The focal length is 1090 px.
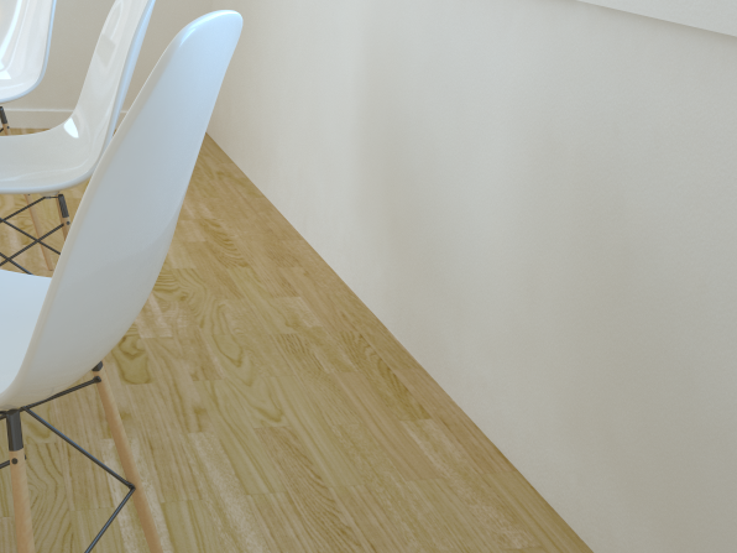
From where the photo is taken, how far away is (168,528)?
1851 mm

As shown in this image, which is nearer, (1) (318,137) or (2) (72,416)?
(2) (72,416)

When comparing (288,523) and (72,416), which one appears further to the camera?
(72,416)

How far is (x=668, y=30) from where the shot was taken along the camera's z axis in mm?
1662

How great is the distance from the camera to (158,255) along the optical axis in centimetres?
133

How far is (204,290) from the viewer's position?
287cm

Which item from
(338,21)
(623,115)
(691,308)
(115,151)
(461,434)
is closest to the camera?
(115,151)

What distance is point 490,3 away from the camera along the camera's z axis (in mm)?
2184

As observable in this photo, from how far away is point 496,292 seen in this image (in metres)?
2.22

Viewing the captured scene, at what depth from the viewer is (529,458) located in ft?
6.97

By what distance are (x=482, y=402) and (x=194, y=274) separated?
3.33 ft

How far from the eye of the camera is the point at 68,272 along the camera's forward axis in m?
1.11

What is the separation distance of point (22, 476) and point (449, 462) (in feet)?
3.48

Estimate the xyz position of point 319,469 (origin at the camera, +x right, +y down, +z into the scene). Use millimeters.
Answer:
(-92, 354, 2085)

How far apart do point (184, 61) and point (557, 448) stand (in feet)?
3.87

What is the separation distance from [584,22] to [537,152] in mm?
273

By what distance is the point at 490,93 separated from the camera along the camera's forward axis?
2.20 meters

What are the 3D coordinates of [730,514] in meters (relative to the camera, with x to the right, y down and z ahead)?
(0.50, 0.32, 1.61)

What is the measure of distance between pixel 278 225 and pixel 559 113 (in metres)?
1.63

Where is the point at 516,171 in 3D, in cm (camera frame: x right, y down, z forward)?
(28, -20, 212)

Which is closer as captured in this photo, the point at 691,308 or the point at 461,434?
the point at 691,308

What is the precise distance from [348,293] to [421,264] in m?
0.45

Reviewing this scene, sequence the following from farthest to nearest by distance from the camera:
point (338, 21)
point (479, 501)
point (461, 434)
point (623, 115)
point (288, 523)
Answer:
point (338, 21), point (461, 434), point (479, 501), point (288, 523), point (623, 115)
